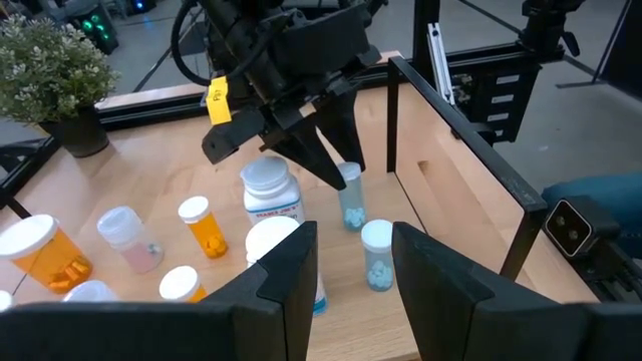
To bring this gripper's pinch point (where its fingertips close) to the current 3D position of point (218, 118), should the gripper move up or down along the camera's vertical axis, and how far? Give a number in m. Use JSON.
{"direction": "up", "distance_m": 0.062}

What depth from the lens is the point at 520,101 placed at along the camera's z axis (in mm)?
691

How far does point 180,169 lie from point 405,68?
395 mm

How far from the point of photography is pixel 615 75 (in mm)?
2369

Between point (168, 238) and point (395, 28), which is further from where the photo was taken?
point (395, 28)

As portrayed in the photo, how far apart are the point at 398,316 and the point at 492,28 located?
3732 millimetres

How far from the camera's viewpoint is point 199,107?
0.645 meters

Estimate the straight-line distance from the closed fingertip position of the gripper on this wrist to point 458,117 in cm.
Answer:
13.1

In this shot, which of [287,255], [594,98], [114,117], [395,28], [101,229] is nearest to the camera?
[287,255]

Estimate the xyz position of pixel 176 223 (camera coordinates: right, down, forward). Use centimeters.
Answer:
(-16.4, 4.4, 35.9)

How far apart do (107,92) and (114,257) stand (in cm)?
34.2

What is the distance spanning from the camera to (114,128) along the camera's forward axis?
0.651 meters

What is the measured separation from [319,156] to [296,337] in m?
0.205

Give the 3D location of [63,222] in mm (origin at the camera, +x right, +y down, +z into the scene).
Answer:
(-368, 55, 456)

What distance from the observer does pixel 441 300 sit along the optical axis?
0.227 ft

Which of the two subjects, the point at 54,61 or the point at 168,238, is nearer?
the point at 168,238

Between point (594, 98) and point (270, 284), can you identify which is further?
point (594, 98)

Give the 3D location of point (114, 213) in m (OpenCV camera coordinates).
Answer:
(-0.187, 0.027, 0.289)

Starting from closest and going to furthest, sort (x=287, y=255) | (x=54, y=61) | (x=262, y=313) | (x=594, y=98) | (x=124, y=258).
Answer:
(x=262, y=313)
(x=287, y=255)
(x=124, y=258)
(x=54, y=61)
(x=594, y=98)

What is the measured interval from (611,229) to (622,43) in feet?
9.773

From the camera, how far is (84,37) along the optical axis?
0.522m

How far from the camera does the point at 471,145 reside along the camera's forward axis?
18.0cm

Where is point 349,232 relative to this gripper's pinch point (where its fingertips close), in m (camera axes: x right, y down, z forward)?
(0.016, 0.029, 0.209)

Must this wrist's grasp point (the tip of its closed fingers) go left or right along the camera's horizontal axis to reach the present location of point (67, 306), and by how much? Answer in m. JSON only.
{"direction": "left", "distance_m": 0.039}

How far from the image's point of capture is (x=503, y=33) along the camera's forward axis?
3.041 metres

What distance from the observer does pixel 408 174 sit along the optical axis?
17.35 inches

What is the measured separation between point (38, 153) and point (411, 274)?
731 millimetres
